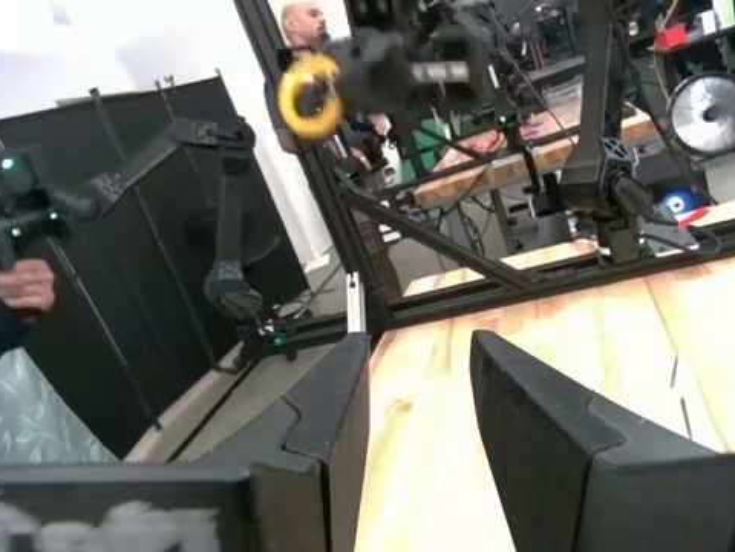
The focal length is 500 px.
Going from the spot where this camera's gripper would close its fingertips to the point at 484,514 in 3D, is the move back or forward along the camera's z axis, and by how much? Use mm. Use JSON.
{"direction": "forward", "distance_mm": 283}

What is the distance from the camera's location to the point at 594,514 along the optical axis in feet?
0.20

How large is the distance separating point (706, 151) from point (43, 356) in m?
4.01

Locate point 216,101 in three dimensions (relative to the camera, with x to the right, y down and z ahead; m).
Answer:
(-1.043, -1.207, 3.455)

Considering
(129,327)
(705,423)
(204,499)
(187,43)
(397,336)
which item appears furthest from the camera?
(187,43)

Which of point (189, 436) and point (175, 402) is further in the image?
point (175, 402)

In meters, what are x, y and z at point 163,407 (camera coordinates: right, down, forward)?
(-1.154, 0.740, 2.837)

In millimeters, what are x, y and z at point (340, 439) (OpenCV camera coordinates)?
(-4, 22, 67)

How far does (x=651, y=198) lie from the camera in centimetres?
60.3

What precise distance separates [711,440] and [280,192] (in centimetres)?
382.6

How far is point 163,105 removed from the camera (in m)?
3.10

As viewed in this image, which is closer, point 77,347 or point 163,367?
point 77,347

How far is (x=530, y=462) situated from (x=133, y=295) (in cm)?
302.0

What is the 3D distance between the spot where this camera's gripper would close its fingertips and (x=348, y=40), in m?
0.36

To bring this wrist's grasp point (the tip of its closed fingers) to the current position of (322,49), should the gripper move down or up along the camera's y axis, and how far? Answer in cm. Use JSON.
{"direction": "up", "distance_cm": 20.6}

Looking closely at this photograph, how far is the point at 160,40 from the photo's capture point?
3.49 m

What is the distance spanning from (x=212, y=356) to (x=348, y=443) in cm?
332.6

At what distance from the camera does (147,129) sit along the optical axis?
9.778 feet

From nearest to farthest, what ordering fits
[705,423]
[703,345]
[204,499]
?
1. [204,499]
2. [705,423]
3. [703,345]

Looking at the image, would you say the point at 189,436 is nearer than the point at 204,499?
No

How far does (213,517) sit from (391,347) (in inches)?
27.13

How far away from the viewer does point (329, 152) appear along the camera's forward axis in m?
0.69

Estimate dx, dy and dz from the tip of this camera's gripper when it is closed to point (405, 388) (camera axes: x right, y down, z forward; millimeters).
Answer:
(32, 119, 496)

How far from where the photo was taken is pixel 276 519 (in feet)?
0.14

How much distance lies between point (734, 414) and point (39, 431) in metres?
2.40

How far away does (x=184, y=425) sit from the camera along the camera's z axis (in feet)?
9.04

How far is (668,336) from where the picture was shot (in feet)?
1.64
